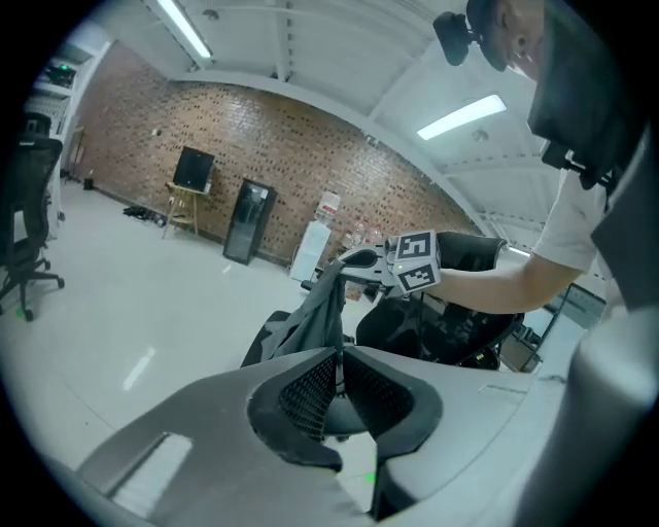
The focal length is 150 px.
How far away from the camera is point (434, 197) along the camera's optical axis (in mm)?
2393

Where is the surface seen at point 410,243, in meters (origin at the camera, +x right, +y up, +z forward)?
(0.133, 0.038, 0.247)

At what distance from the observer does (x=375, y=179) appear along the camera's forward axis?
216.9 centimetres

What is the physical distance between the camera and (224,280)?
4.711 ft

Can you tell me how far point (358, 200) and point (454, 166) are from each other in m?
1.876

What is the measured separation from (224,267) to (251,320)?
0.905 m

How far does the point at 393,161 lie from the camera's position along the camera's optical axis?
2.100 m

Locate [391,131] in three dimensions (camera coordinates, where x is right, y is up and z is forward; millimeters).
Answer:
(945, 2139, 1923)

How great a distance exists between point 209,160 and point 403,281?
240.9 cm

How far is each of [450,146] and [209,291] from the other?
3615mm

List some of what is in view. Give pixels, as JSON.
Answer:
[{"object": "clothing", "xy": [314, 314]}]

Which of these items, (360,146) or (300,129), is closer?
(300,129)

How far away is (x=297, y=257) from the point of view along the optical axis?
211.7 cm

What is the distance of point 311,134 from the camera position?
1.806 meters

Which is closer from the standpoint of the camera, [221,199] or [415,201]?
[221,199]

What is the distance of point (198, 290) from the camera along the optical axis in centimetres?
111.1

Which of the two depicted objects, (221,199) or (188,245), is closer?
(188,245)

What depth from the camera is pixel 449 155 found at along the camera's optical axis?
6.214 ft
